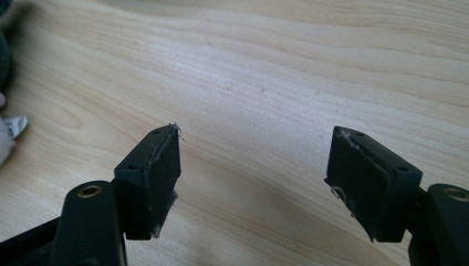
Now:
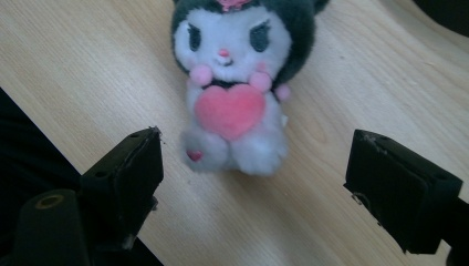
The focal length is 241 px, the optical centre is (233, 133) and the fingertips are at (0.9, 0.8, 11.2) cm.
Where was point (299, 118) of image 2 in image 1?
[46, 114]
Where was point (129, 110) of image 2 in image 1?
out of view
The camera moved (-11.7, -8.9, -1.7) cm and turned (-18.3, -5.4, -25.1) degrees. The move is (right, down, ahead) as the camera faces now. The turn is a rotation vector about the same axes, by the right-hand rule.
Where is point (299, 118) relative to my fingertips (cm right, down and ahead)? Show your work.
Same point in image 1: (46, 114)
Lens distortion: small
Corrected for the turn = (46, 114) rotated by (18.3, 5.4, 25.1) degrees = (102, -43)
Disparity in x = 102 − 299 = -197 px
Pixels from centre = 102 − 233 = -131 px
Depth = (focal length × move right − pixels from centre × move ahead) ÷ disparity = (241 × (-11.7) − (-131) × (-1.7)) ÷ (-197) = (-2819.7 − 222.7) ÷ (-197) = -3042.4 ÷ (-197) = 15.4 cm
Right of the camera = (x − centre x) × depth ÷ focal length = (299 − 233) × 15.4 ÷ 241 = 4.2 cm
Down from the camera = (y − centre y) × depth ÷ focal length = (118 − 133) × 15.4 ÷ 241 = -1.0 cm
Offset = (right, down, depth) − fingertips = (4.2, -1.0, 15.4) − (0.9, 0.8, 11.2) = (3.3, -1.8, 4.2) cm
Would closing now pinch that exact spot? no
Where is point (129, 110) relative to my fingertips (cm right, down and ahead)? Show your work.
Same point in image 1: out of view, so can't triangulate
Depth by eye ≈ 15.5 cm
Right of the camera = (x − centre x) × depth ÷ focal length = (129 − 233) × 15.5 ÷ 241 = -6.7 cm
Down from the camera = (y − centre y) × depth ÷ focal length = (110 − 133) × 15.5 ÷ 241 = -1.5 cm
Offset = (right, down, depth) − fingertips = (-6.7, -1.5, 15.5) − (0.9, 0.8, 11.2) = (-7.6, -2.3, 4.3) cm
Would closing now pinch that exact spot? no
